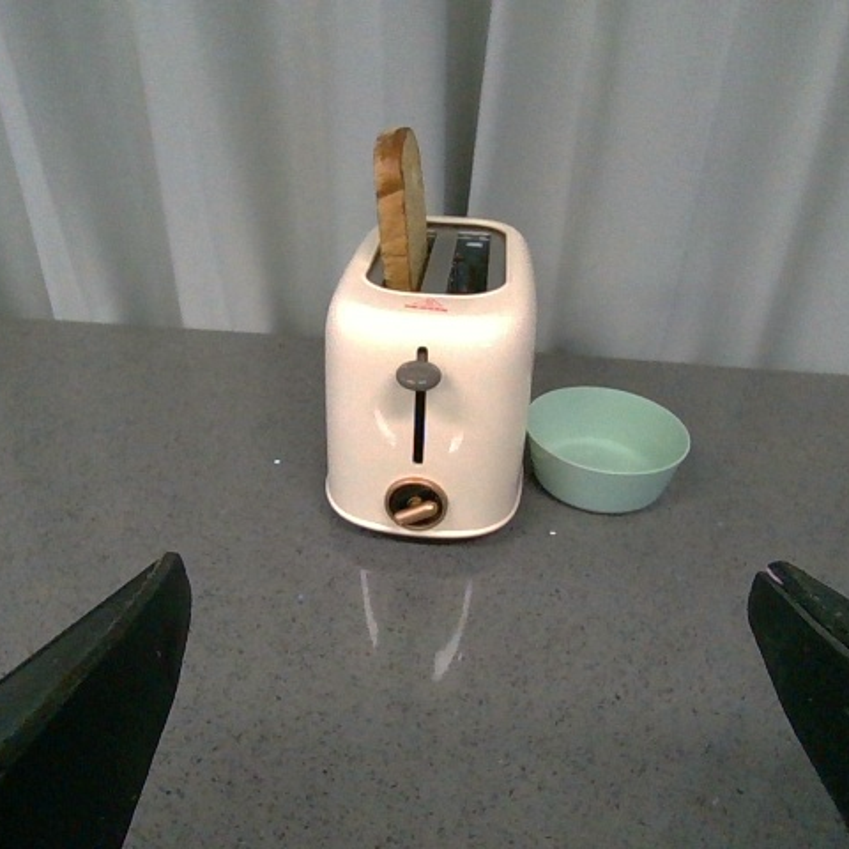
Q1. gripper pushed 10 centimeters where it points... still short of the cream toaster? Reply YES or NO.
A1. YES

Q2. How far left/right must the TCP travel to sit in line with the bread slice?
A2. 0.9 centimeters left

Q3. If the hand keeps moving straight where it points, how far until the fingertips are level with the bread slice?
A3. 34.9 centimeters

